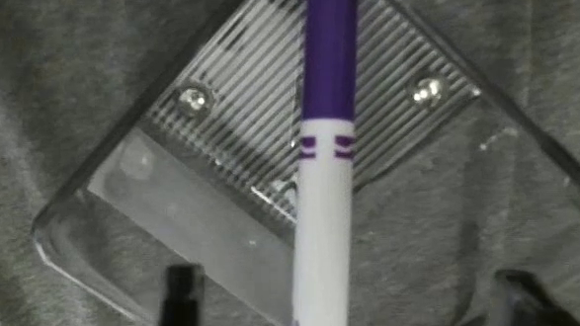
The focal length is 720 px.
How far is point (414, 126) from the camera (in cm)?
23.6
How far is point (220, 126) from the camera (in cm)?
24.0
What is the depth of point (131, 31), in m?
0.23
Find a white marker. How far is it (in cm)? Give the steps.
Position in the image: (325, 198)
Edge pixels: (296, 205), (351, 207)
Size in the image = √((351 - 296)² + (207 - 205)²) = 55 px
Real size ≈ 1.5 cm
Distance from the camera = focal length · real size / size in the image = 720 · 1.5 / 55 = 19.6 cm
